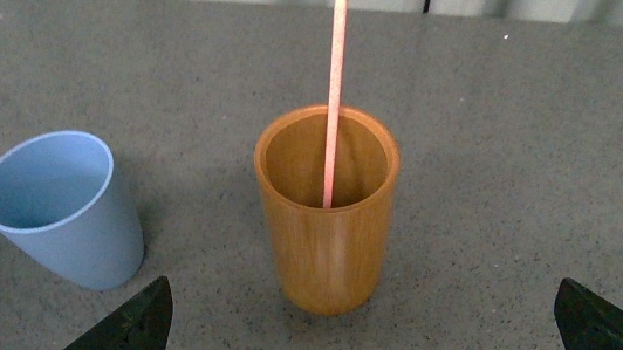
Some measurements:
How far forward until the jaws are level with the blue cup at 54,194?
about 19.7 cm
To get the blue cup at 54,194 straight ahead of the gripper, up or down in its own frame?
down
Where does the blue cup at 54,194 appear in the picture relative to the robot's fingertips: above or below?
above
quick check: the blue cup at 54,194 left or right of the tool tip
left
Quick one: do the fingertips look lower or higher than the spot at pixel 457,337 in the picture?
higher
